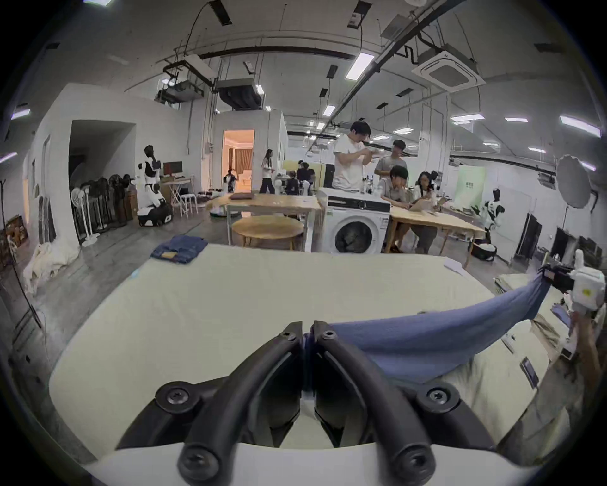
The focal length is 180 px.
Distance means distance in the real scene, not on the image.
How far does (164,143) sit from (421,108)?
28.326 ft

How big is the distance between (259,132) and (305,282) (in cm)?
601.4

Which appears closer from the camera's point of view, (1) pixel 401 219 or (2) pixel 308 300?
(2) pixel 308 300

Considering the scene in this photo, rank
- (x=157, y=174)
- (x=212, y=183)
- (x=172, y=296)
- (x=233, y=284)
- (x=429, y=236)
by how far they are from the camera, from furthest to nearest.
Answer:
(x=212, y=183)
(x=157, y=174)
(x=429, y=236)
(x=233, y=284)
(x=172, y=296)

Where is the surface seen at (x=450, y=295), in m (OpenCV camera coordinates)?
(0.714, 0.255, 0.665)

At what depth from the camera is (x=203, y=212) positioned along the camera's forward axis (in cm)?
374.1

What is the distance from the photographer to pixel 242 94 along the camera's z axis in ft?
11.970

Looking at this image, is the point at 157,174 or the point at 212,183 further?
the point at 212,183

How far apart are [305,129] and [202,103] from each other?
4.815m

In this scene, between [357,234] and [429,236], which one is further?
[429,236]

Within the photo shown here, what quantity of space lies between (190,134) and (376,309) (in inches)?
253.15

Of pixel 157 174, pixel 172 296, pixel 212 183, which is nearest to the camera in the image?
pixel 172 296

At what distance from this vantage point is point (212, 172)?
213.25 inches

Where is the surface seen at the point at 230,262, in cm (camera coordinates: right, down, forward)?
(-35.2, 8.9, 82.1)

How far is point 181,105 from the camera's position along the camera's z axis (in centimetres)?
371.0

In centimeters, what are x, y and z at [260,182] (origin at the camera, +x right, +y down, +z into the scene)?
(-149.2, -208.2, 578.7)

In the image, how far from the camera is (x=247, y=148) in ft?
17.965

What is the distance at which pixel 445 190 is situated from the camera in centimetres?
518.5

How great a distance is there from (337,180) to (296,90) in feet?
24.554

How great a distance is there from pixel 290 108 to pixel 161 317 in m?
9.135

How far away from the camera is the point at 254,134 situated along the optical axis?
5.129 meters

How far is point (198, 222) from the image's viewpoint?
10.138ft

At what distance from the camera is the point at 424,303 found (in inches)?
24.59
